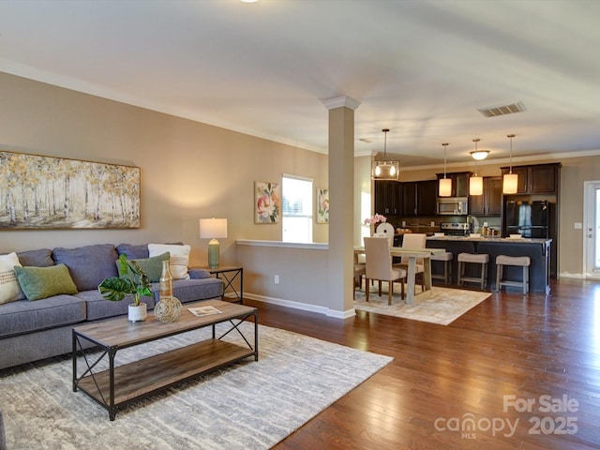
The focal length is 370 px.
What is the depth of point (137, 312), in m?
2.705
